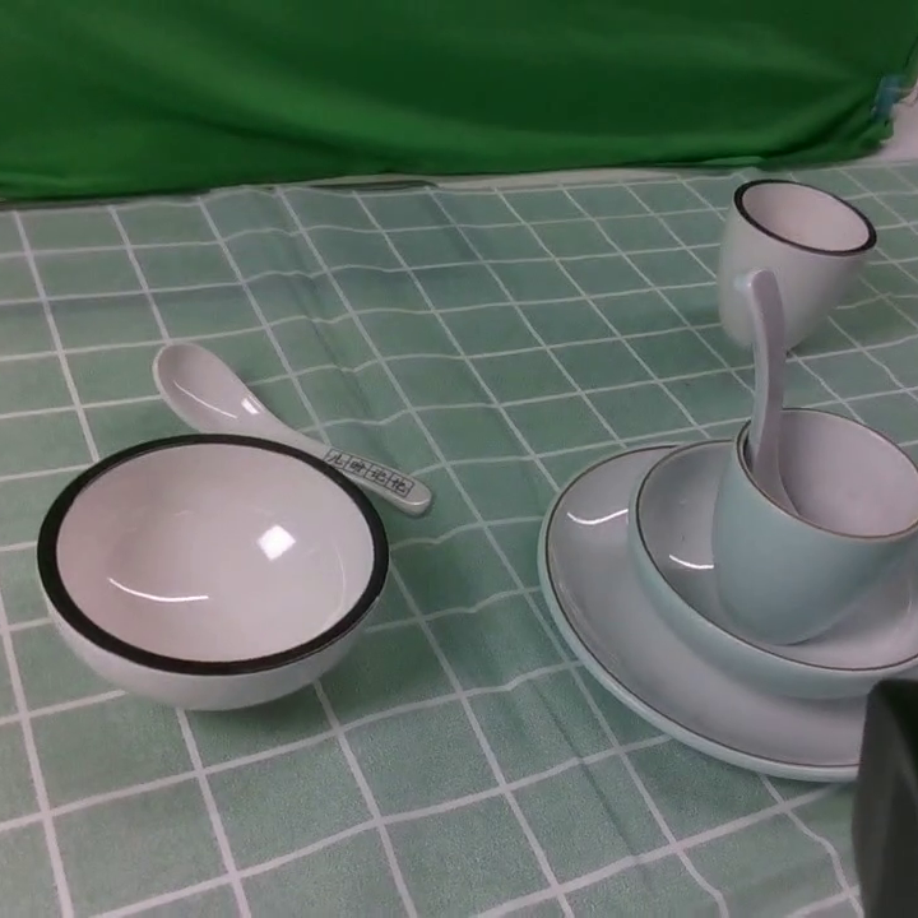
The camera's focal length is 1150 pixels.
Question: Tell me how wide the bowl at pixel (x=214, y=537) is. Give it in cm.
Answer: 11.1 cm

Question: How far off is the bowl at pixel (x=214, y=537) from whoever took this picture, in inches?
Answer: 16.7 in

